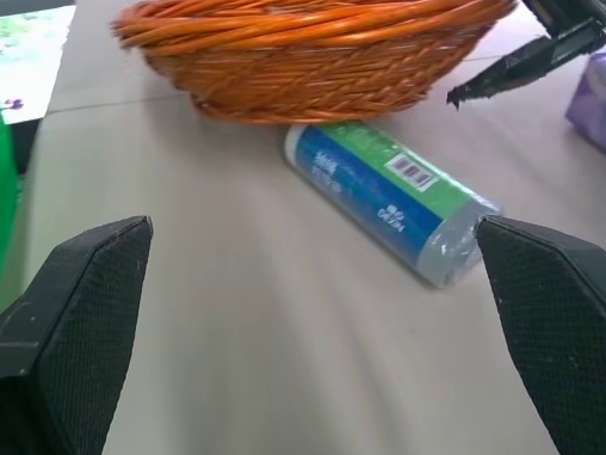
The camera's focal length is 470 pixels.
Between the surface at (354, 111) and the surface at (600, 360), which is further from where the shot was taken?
the surface at (354, 111)

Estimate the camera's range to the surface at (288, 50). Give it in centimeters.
25.5 centimeters

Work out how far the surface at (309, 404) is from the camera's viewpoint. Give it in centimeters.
20.9 centimeters

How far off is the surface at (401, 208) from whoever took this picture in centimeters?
25.1 centimeters

